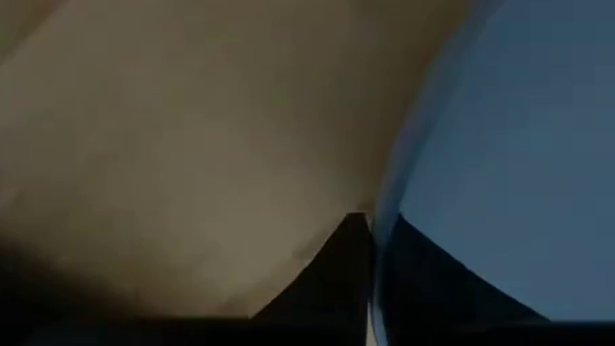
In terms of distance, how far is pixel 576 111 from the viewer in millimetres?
119

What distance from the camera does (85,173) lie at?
4.17 inches

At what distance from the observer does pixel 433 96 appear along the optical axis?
110 millimetres

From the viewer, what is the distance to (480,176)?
121mm

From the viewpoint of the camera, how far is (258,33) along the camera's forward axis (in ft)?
0.310

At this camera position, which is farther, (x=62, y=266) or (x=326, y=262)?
(x=62, y=266)

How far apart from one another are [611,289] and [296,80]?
0.146 m

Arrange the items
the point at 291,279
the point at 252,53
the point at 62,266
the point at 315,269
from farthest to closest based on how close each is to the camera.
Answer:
the point at 291,279 → the point at 62,266 → the point at 252,53 → the point at 315,269

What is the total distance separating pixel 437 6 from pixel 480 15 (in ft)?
0.039

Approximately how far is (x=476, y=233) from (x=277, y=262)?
6.1cm

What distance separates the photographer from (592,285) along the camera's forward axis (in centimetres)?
15.5

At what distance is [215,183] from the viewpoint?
0.115 meters

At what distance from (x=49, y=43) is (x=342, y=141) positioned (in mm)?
68

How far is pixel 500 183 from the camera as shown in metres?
0.124

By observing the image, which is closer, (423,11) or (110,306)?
(423,11)

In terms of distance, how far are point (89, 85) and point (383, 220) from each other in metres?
0.069

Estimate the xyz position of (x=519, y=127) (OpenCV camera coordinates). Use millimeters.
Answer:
(59, -13, 117)

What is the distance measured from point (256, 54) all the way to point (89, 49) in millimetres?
33

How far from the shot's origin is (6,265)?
0.381ft

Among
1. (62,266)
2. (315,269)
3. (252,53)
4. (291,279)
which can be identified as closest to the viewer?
(315,269)

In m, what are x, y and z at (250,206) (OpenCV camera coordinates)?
(-0.015, 0.009, 0.122)

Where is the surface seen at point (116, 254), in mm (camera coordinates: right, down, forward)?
(-51, 22, 122)

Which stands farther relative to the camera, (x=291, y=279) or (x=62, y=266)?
(x=291, y=279)
